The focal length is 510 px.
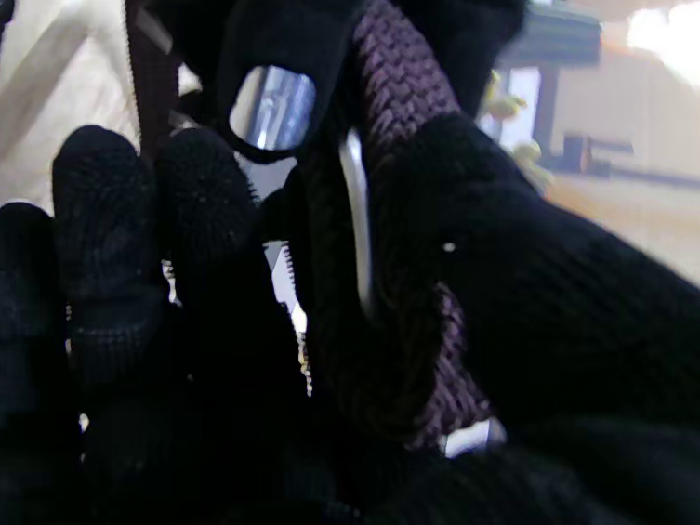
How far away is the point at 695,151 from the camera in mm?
492

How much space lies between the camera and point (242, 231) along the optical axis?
91 millimetres

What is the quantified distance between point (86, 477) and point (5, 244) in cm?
4.4

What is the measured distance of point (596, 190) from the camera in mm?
480

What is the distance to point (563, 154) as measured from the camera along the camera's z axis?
19.69 inches

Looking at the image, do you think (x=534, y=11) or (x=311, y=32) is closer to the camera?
(x=311, y=32)

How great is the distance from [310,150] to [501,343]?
0.059m

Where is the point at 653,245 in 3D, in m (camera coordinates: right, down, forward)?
(0.236, -0.015, 0.449)

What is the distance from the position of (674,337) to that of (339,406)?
0.178 feet

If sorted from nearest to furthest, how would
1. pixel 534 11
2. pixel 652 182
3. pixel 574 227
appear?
pixel 574 227 → pixel 652 182 → pixel 534 11

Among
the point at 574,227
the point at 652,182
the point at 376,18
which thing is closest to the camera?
the point at 574,227

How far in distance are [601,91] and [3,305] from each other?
0.571 m

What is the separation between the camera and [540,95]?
0.538 metres

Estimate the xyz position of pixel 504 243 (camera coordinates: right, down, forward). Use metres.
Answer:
(0.021, -0.003, 0.078)

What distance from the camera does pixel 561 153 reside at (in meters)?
0.502

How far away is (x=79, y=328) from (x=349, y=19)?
0.075m

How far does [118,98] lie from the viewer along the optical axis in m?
0.303

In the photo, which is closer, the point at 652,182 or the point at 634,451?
the point at 634,451

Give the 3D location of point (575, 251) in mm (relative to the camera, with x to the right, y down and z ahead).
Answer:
(29, -2, 74)

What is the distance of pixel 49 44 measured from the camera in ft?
0.760

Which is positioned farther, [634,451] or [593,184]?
[593,184]

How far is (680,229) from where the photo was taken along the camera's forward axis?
45.6 cm

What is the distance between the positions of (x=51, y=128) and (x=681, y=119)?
52.8 cm
